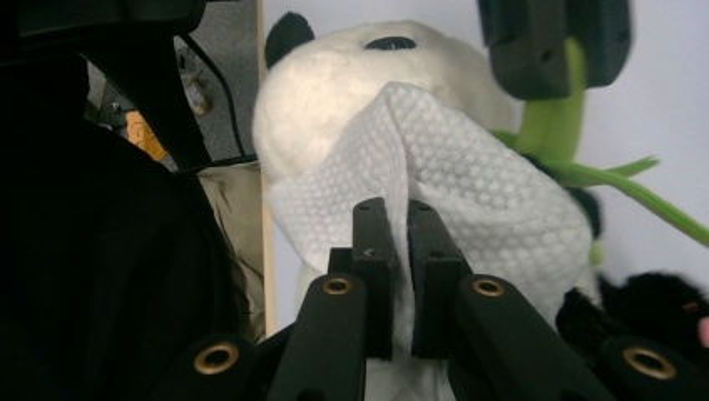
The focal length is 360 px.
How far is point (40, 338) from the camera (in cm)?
24.7
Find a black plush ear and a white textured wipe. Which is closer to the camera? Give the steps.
Black plush ear: at (291, 34), depth: about 35.5 cm
White textured wipe: at (412, 152), depth: about 12.2 cm
Depths: 12.2 < 35.5
Closer: white textured wipe
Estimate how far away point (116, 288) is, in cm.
28.5
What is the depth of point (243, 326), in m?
0.35
